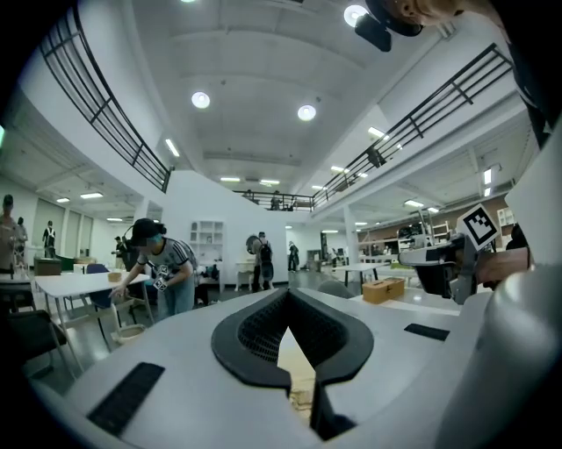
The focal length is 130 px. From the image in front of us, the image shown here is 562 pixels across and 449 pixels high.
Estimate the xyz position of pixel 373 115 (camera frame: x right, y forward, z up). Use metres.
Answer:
(3.377, 3.727, 4.220)

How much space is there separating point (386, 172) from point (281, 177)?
270.34 inches

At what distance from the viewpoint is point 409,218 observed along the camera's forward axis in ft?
7.579

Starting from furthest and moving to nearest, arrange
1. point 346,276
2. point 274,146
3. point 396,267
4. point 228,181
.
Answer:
point 228,181 → point 274,146 → point 396,267 → point 346,276

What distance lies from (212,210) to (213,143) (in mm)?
4139

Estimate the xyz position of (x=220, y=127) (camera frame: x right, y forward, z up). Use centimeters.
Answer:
(-282.2, 463.0, 414.4)

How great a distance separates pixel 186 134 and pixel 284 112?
13.431ft

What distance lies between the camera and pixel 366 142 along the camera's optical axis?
5.018 meters

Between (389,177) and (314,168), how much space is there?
14.223 ft

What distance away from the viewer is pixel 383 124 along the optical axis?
397.5cm

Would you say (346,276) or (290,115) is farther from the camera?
(290,115)

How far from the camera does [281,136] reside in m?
5.408

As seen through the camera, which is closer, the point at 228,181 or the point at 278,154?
the point at 278,154

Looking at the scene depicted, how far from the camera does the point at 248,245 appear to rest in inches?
152.68

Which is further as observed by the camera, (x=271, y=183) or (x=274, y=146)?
(x=271, y=183)

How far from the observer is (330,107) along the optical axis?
387.5cm

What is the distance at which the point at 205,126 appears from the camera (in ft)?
14.508

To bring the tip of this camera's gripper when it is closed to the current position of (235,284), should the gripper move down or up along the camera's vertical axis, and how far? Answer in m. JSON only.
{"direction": "down", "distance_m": 1.713}

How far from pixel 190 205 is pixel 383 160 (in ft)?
18.805

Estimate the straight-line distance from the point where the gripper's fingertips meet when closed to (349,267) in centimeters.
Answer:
245.5

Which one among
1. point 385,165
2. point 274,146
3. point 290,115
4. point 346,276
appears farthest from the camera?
point 274,146

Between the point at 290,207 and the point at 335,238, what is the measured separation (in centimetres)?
313.2

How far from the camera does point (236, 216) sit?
12.921 feet

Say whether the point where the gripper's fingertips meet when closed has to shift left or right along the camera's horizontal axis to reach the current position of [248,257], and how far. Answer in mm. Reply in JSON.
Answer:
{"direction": "left", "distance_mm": 1123}

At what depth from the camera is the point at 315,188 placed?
894.1 centimetres

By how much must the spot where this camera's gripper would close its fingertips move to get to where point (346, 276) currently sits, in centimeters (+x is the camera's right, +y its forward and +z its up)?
(100.1, 193.3, -84.5)

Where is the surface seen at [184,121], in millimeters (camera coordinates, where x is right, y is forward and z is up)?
(-3984, 3661, 4022)
